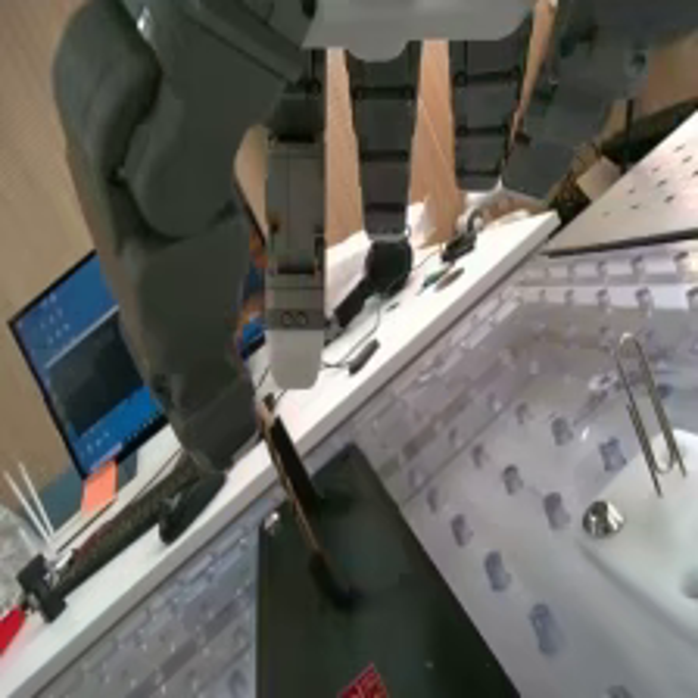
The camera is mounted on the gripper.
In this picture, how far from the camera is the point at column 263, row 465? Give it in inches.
23.3 in
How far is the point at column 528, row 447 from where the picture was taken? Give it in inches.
6.6 in
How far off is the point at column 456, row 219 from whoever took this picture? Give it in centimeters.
264.7 cm
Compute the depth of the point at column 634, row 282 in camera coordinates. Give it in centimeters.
21.3 cm
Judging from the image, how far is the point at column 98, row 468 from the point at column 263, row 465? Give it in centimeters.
53.3 cm
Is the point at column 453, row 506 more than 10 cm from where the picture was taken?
yes
